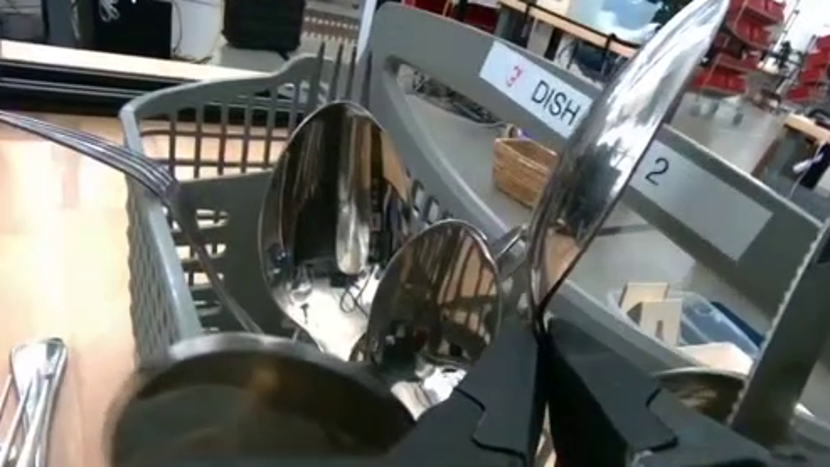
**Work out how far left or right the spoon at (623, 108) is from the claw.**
right 1.5 centimeters

